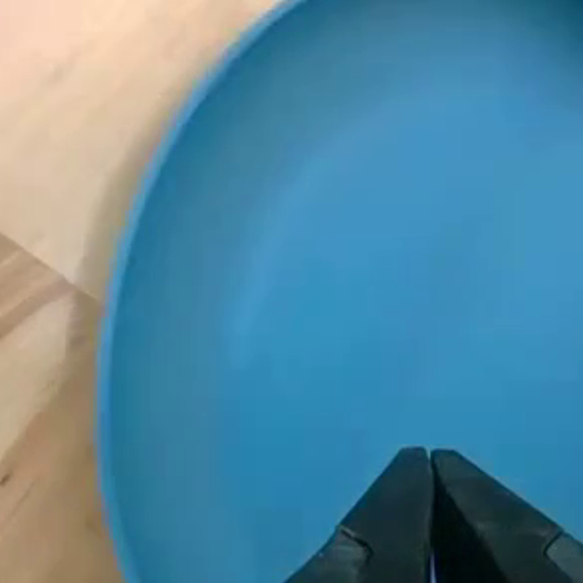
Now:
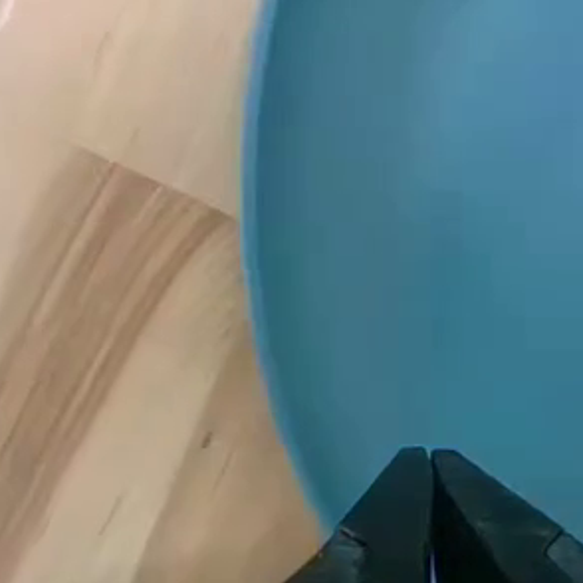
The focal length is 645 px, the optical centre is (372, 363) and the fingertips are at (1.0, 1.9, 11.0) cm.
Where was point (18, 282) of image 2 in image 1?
out of view
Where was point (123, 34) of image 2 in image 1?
[22, 126]
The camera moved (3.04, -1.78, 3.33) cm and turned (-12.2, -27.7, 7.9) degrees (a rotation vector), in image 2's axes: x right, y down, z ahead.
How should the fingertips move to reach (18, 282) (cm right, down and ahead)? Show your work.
Match in image 1: out of view, so can't triangulate
Estimated depth ≈ 12.2 cm
Right of the camera = (x - centre x) * depth / focal length = (18 - 372) * 12.2 / 645 = -6.7 cm
Down from the camera = (y - centre y) * depth / focal length = (282 - 363) * 12.2 / 645 = -1.5 cm
From the fingertips = (right, down, depth) - fingertips = (-6.7, -1.5, 12.2) - (1.0, 1.9, 11.0) = (-7.7, -3.4, 1.2) cm
Is that point where the fingertips would close? no
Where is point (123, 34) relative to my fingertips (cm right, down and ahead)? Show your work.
Match in image 1: (22, 126)
Lens distortion: small
Without the rotation = (22, 126) rotated by (12.2, 27.7, -7.9) degrees = (313, 30)
Disparity in x = 313 - 123 = 190 px
Pixels from centre = 313 - 372 = -59 px
Depth = (focal length * move right - pixels from centre * move ahead) / disparity = (645 * 3.04 - (-59) * 3.33) / 190 = (1960.8 - (-196.47)) / 190 = 2157.27 / 190 = 11.4 cm
Right of the camera = (x - centre x) * depth / focal length = (123 - 372) * 11.4 / 645 = -4.4 cm
Down from the camera = (y - centre y) * depth / focal length = (34 - 363) * 11.4 / 645 = -5.8 cm
From the fingertips = (right, down, depth) - fingertips = (-4.4, -5.8, 11.4) - (1.0, 1.9, 11.0) = (-5.4, -7.7, 0.4) cm
Is that point where the fingertips would close? no
